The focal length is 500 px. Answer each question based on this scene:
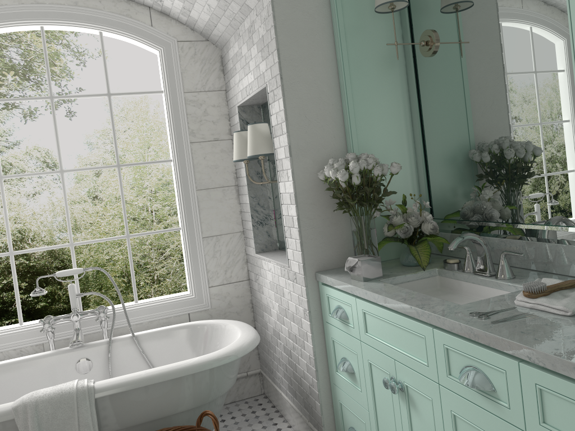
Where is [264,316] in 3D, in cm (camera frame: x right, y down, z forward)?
(-17, 89, 365)

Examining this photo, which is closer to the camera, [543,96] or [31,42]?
[543,96]

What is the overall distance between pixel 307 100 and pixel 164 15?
1.60m

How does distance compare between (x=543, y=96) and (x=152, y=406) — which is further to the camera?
(x=152, y=406)

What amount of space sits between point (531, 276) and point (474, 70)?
103cm

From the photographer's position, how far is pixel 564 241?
2.08 m

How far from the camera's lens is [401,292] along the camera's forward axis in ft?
7.09

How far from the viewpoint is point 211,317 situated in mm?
3826

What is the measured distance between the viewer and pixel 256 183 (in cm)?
346

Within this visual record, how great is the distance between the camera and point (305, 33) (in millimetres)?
2808

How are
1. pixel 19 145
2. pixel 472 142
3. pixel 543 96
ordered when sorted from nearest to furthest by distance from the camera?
pixel 543 96 < pixel 472 142 < pixel 19 145

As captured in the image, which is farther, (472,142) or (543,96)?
(472,142)

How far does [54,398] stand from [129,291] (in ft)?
20.7

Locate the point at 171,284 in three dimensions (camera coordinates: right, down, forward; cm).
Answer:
(-203, 157, 872)

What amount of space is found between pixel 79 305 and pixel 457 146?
2.74m

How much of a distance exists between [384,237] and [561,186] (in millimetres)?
1048

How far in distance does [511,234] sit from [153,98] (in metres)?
7.39

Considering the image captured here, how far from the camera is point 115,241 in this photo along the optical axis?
8.41 meters

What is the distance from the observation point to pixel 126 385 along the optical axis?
2.55 m

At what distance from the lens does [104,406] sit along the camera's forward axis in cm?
258

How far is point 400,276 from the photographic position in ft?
8.14

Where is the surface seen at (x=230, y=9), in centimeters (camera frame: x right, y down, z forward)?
(-37, -119, 319)

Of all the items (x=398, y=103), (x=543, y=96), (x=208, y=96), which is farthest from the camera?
(x=208, y=96)
